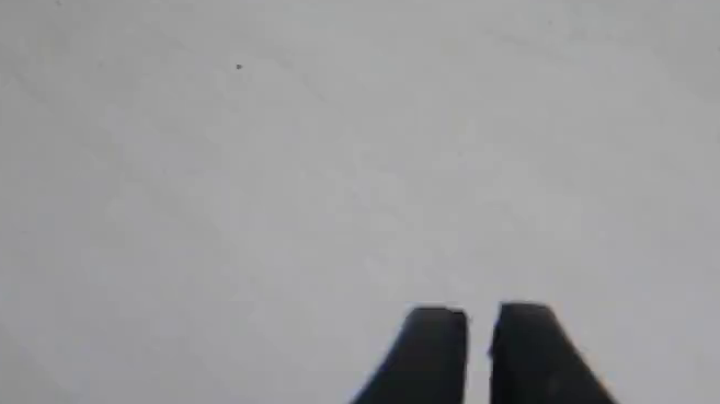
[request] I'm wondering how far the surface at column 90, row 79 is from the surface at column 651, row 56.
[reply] Around 16.6 cm.
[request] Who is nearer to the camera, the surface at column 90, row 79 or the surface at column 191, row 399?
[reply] Pretty sure it's the surface at column 191, row 399.
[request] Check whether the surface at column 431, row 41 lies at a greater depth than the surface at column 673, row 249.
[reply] Yes.
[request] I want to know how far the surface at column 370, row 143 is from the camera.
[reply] Roughly 27.5 cm from the viewpoint.
